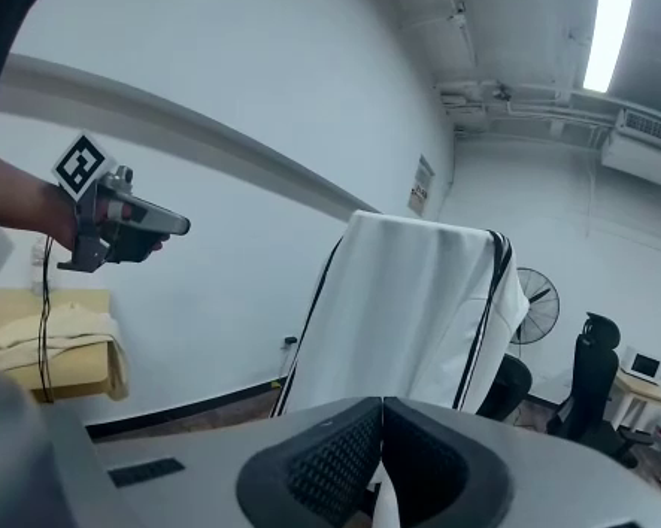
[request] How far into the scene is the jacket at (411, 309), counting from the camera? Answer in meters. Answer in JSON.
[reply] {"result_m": 0.30}
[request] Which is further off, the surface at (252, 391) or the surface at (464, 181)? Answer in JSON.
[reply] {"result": "surface at (464, 181)"}
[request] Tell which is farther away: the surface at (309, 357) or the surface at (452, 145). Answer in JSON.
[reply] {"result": "surface at (452, 145)"}
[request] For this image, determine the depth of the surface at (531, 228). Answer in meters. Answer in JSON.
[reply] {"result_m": 1.91}
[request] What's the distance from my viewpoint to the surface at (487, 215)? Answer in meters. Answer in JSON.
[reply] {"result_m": 2.28}
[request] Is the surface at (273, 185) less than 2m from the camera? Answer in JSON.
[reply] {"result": true}
